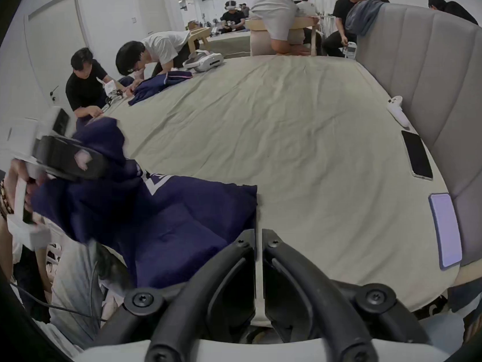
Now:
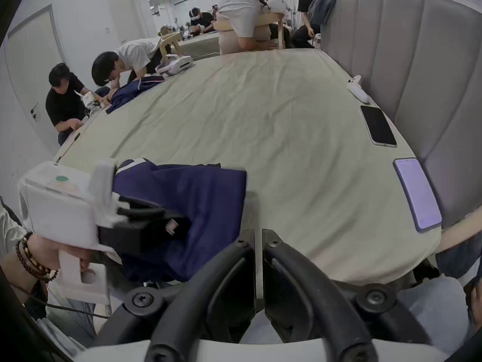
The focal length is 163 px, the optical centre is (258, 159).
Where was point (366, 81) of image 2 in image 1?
[406, 103]
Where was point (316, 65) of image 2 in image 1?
[354, 78]
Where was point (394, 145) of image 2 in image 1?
[431, 178]
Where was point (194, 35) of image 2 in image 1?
[222, 32]
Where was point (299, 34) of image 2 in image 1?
[331, 41]
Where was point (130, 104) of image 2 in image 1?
[155, 98]
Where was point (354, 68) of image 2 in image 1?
[394, 87]
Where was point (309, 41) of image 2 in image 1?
[340, 48]
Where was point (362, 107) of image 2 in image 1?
[403, 133]
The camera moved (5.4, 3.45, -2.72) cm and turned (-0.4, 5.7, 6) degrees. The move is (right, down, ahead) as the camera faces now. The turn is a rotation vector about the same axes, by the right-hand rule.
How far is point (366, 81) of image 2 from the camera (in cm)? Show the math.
Same point in image 1: (406, 103)
Lens distortion: too large to triangulate
Depth by eye ≈ 45.1 cm
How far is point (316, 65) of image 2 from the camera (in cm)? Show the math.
Same point in image 1: (354, 78)
Lens distortion: too large to triangulate
Depth by eye ≈ 64.2 cm
